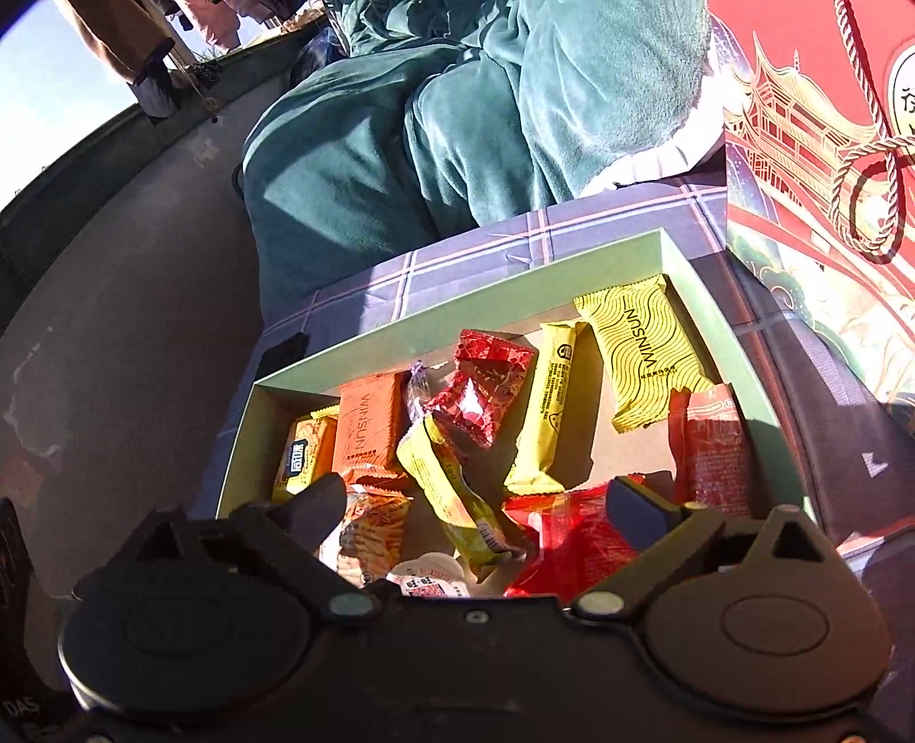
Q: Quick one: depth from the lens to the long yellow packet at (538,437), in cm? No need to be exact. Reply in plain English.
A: I'd estimate 25 centimeters.
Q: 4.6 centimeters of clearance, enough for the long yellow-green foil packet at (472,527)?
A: Yes
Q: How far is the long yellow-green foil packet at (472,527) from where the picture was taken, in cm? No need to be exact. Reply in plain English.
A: Its depth is about 23 centimeters.
